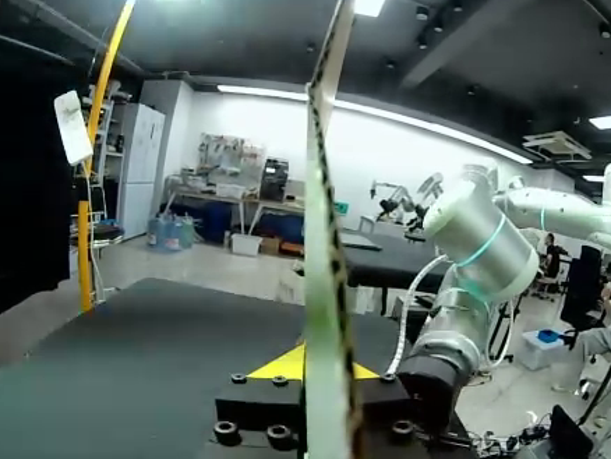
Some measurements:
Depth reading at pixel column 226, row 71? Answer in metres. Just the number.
4.38
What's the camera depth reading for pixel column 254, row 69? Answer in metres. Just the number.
4.37
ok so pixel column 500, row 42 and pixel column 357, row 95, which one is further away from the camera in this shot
pixel column 357, row 95
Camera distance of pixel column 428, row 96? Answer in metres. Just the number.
4.39
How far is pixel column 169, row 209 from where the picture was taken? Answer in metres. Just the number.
4.33
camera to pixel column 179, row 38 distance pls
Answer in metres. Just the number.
3.58
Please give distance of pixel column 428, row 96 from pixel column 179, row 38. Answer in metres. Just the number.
4.21
